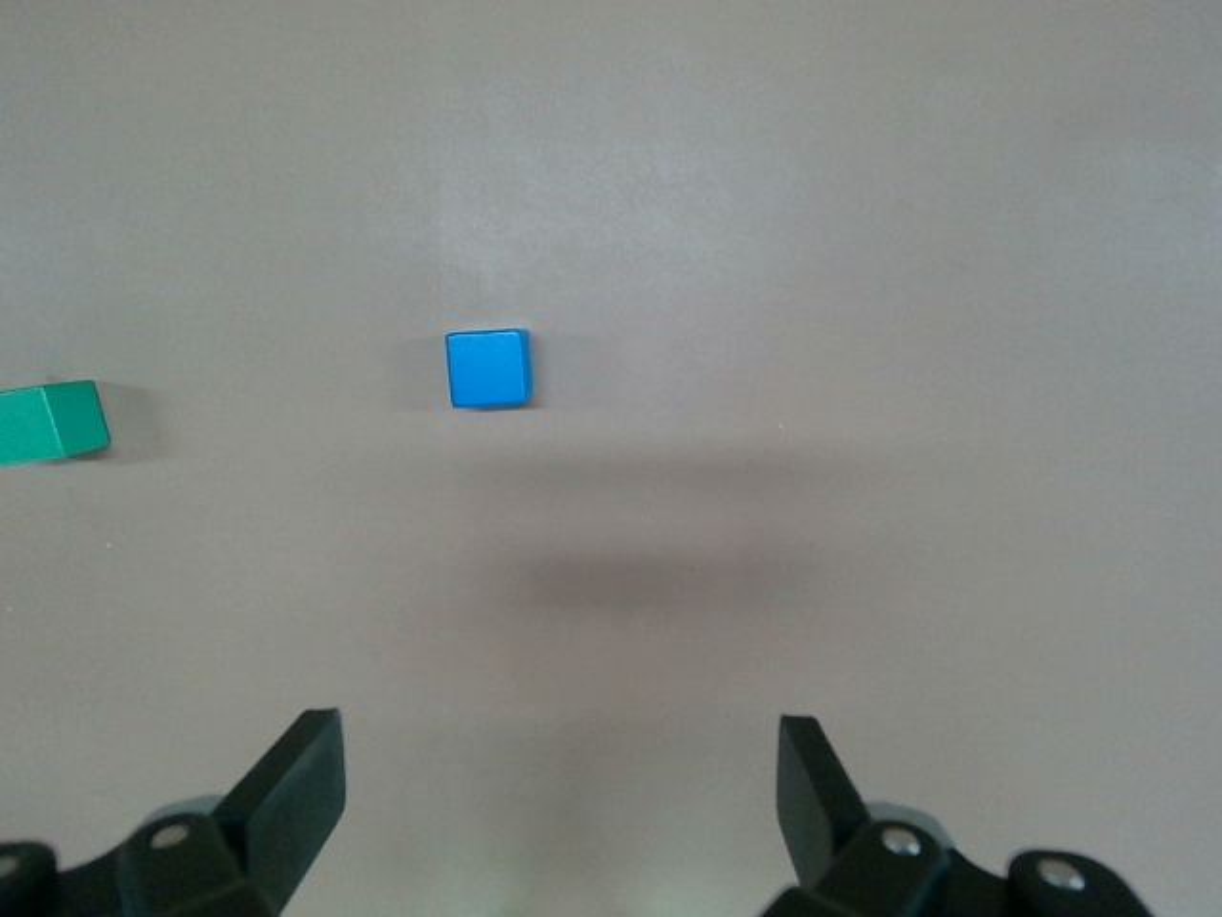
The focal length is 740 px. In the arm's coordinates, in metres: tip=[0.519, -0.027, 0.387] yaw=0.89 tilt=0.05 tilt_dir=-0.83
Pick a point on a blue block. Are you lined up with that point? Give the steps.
Blue block: pixel (489, 362)
Spot straight below the gripper: (600, 455)
Gap right in the image ≈ -0.072 m
Gap up in the image ≈ 0.072 m
Image right, in the arm's axes = (cos(yaw), sin(yaw)) = (cos(0.89), sin(0.89)) = (0.629, 0.777)
Image up, in the arm's axes = (-sin(yaw), cos(yaw)) = (-0.777, 0.629)
Move = gap right × image right + gap up × image up = -0.072 × (0.629, 0.777) + 0.072 × (-0.777, 0.629) = (-0.101, -0.011) m
Goal = tip + move = (0.519, -0.027) + (-0.101, -0.011) = (0.418, -0.038) m
Length of the move = √((-0.101)² + (-0.011)²) = 0.102 m
Lined up (within 0.02 m)? 0.102 ≥ 0.02, so no
